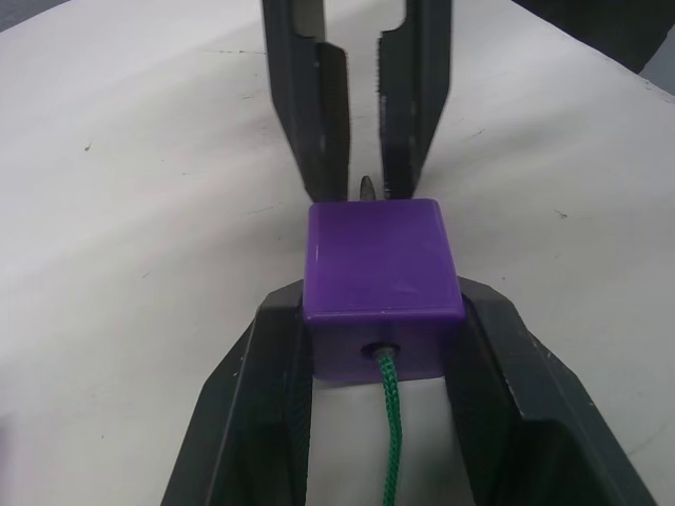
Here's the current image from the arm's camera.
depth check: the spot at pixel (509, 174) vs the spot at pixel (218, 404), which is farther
The spot at pixel (509, 174)
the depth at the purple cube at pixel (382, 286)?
3.0 in
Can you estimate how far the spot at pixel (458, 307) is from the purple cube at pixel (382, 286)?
0.5 in
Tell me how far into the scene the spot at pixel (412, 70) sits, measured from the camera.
3.5 in
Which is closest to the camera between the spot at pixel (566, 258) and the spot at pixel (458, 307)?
The spot at pixel (458, 307)
